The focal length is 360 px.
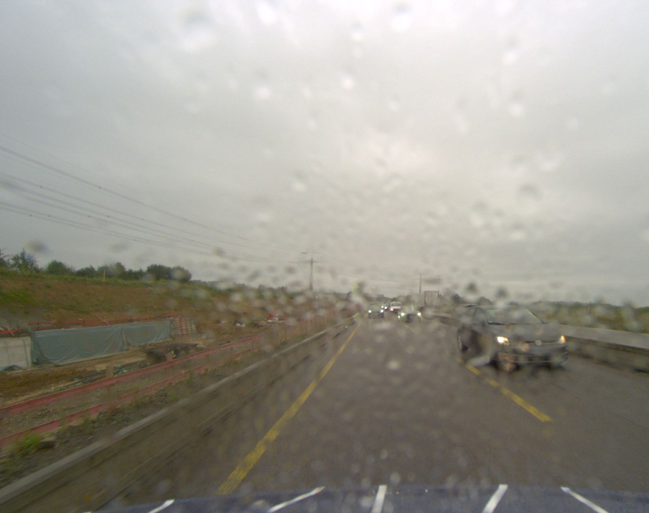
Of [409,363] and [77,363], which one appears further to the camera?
[77,363]

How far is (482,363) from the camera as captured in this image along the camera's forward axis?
8.57 meters

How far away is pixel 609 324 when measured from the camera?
62.8ft

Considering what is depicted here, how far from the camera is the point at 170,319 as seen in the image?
53197 millimetres

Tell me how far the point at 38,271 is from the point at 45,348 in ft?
65.2

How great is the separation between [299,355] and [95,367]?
28283 millimetres

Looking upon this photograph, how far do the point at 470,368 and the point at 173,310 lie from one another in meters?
57.6

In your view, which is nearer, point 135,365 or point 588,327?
point 588,327

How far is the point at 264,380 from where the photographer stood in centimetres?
675

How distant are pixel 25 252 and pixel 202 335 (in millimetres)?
60121

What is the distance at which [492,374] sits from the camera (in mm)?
7318

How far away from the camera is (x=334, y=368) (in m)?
9.11

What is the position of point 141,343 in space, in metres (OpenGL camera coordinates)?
(-19.99, -10.06, -43.35)

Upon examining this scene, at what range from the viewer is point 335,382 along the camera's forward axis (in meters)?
7.51

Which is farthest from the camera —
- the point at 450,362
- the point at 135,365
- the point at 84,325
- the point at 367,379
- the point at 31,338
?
the point at 84,325

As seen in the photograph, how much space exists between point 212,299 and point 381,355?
68162 millimetres

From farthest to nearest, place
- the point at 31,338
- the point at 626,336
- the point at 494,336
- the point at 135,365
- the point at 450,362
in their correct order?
the point at 31,338, the point at 135,365, the point at 626,336, the point at 450,362, the point at 494,336

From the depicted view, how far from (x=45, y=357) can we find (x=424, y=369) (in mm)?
37007

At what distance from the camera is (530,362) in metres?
8.31

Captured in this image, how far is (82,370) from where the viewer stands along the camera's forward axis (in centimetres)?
2859

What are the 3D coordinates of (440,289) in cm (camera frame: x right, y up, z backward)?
(2112, -576, -6087)

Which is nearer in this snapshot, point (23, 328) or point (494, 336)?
point (494, 336)

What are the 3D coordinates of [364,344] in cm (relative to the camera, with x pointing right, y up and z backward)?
(175, -359, -1420)
